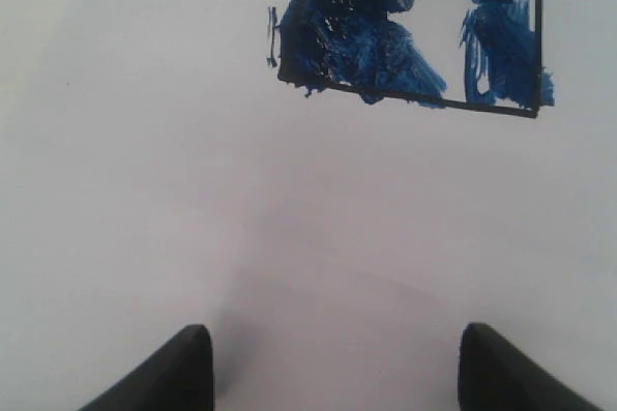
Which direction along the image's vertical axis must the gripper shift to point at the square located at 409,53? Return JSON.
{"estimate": "up"}

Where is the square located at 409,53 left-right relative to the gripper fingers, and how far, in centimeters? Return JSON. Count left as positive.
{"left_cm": -2.4}

